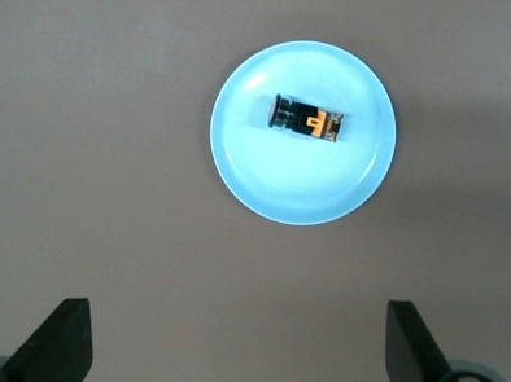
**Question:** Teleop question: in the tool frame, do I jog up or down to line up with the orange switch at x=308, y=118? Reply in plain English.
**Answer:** In the end effector's frame, the vertical direction toward the orange switch at x=308, y=118 is up.

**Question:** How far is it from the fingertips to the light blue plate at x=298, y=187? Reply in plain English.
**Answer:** The gap from the gripper tips to the light blue plate at x=298, y=187 is around 36.5 cm.

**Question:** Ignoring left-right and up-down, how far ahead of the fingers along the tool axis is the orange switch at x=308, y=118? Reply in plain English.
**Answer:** The approach depth from the fingertips to the orange switch at x=308, y=118 is about 32.5 cm.

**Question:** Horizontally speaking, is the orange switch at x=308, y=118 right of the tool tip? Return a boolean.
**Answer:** true

